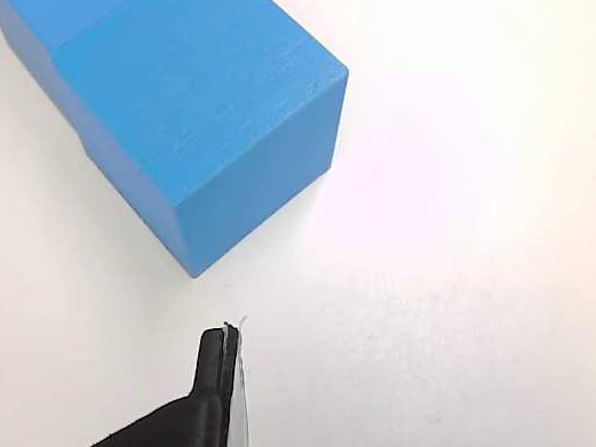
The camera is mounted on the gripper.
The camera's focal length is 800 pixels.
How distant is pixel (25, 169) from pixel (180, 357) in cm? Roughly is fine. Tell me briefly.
Around 7 cm, point to point.
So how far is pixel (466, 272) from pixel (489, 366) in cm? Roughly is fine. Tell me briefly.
3 cm
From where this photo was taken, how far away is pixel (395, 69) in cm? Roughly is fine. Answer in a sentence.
It's roughly 23 cm from the lens.
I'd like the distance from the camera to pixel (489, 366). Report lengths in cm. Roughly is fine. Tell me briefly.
Estimated at 20 cm.
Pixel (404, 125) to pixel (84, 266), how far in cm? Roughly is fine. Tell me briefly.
roughly 10 cm
